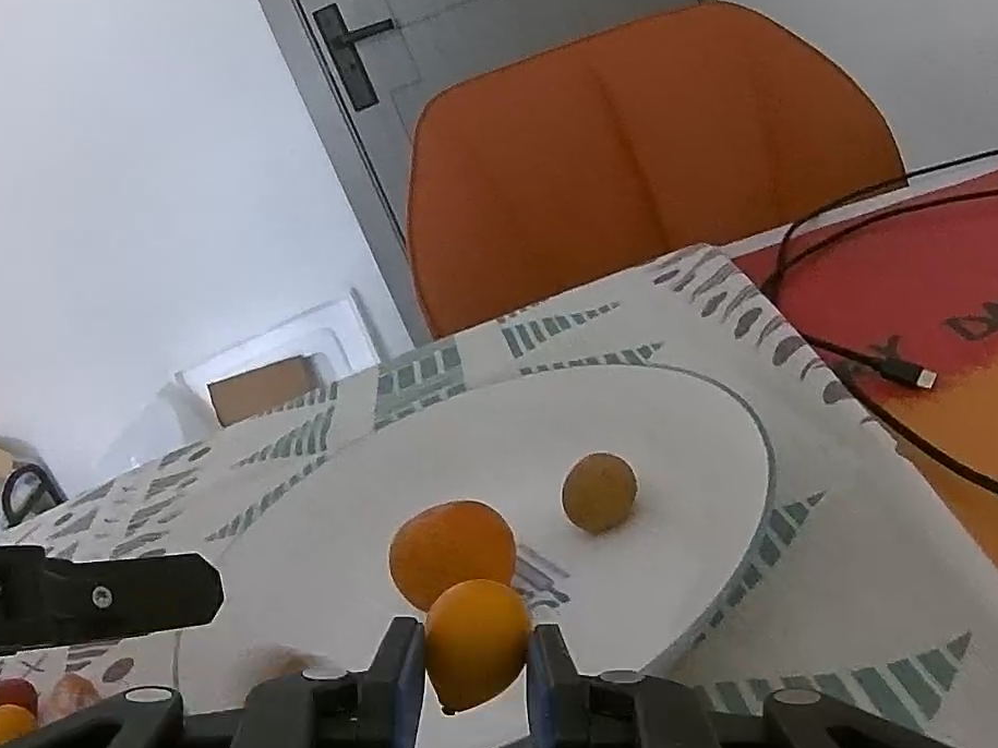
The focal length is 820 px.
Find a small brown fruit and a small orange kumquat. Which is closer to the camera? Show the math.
Small brown fruit: pixel (598, 494), depth ≈ 27.8 cm
Small orange kumquat: pixel (476, 641), depth ≈ 12.8 cm
Compare the depths: 12.8 < 27.8
Closer: small orange kumquat
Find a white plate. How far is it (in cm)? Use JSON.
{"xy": [677, 423], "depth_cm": 27.9}
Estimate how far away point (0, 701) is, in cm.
32.1
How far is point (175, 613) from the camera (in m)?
0.167
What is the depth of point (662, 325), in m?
0.426
